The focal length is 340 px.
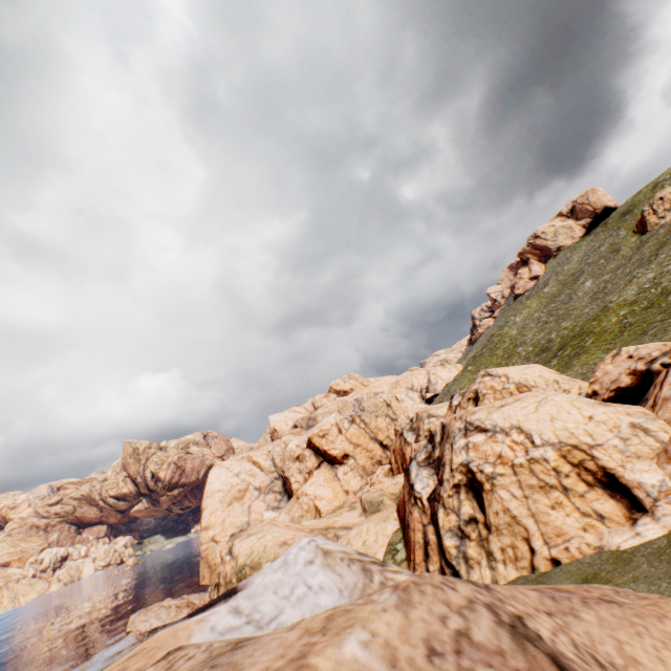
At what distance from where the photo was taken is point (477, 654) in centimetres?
318

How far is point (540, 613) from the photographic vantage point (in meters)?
4.37

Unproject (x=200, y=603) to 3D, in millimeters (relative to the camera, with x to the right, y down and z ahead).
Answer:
(-18183, 36154, 45281)

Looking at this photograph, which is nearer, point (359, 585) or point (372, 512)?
point (359, 585)

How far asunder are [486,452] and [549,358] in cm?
4136

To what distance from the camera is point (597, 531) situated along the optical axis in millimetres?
11312

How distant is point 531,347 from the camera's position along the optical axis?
64.9 m

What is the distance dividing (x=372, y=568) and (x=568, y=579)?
7784 millimetres

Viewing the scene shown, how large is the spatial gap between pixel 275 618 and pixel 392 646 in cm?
357

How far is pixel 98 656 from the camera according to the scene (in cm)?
4128

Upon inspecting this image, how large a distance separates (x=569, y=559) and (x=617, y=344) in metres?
31.9

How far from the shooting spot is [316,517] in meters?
57.0

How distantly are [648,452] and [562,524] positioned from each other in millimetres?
3938

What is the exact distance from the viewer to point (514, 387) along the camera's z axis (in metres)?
27.8

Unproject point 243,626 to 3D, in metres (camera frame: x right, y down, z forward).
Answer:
(-1.50, 4.77, 5.50)

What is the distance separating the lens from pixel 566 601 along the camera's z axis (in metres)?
4.80

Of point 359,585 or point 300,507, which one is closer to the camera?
point 359,585

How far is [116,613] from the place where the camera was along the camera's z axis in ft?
192

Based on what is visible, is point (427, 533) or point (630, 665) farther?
point (427, 533)

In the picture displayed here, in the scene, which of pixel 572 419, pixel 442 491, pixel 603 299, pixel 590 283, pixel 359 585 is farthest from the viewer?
pixel 590 283

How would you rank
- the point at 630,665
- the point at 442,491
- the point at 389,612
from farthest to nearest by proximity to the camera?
the point at 442,491 → the point at 630,665 → the point at 389,612

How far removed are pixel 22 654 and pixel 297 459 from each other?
5126 centimetres

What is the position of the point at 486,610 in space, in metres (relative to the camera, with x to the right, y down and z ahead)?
(1.73, 3.15, 3.83)
